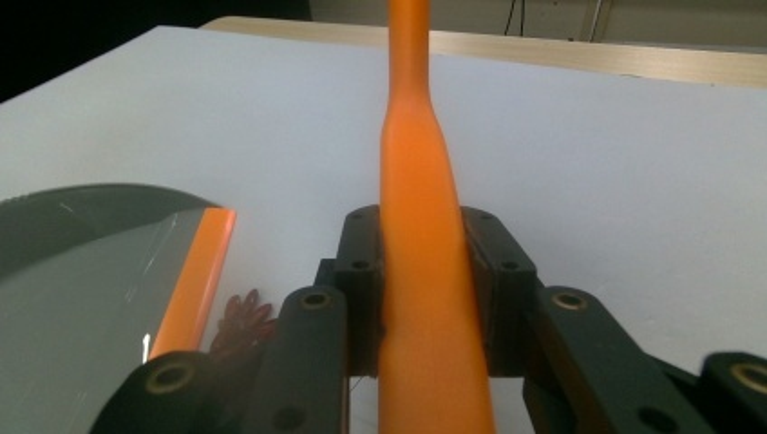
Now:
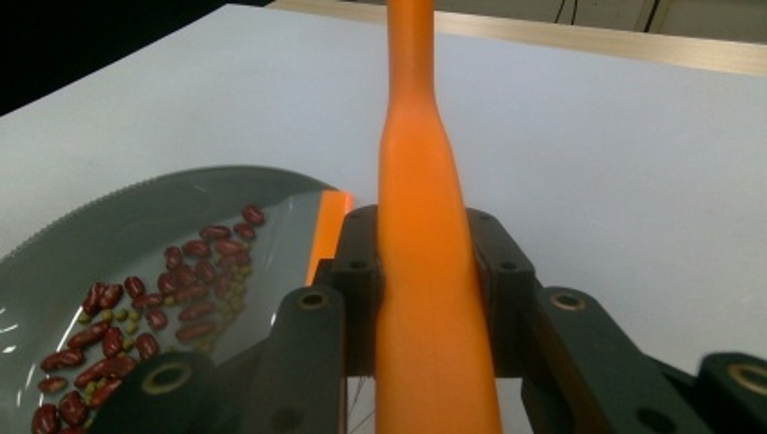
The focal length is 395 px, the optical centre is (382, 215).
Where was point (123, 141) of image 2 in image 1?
[26, 170]
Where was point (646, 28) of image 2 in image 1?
[593, 35]
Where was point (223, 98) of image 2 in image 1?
[137, 121]
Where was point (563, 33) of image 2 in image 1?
[481, 42]
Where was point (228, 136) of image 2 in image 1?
[135, 159]
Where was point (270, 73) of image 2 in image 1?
[188, 93]
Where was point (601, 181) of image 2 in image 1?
[489, 185]
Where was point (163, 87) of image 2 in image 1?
[78, 112]
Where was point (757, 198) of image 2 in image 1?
[629, 193]
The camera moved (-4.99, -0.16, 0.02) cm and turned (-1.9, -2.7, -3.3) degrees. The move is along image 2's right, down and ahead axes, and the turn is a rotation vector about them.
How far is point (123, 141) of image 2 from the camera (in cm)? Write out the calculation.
Match in image 1: (26, 170)
Lens distortion: small
Corrected for the turn = (26, 170) rotated by (1.9, 2.7, 3.3) degrees = (60, 140)
Parallax in x = 60 − 123 = -63 px
Pixels from centre = 60 − 382 = -322 px
Depth = (focal length × move right − pixels from centre × move ahead) ÷ parallax = (395 × (-4.99) − (-322) × 0.02) ÷ (-63) = (-1971.05 − (-6.44)) ÷ (-63) = -1964.61 ÷ (-63) = 31.2 cm
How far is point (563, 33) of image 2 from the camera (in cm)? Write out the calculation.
Match in image 1: (481, 42)
Lens distortion: small
Corrected for the turn = (481, 42) rotated by (1.9, 2.7, 3.3) degrees = (513, 30)
Parallax in x = 513 − 563 = -50 px
Pixels from centre = 513 − 382 = 131 px
Depth = (focal length × move right − pixels from centre × move ahead) ÷ parallax = (395 × (-4.99) − 131 × 0.02) ÷ (-50) = (-1971.05 − 2.62) ÷ (-50) = -1973.67 ÷ (-50) = 39.5 cm
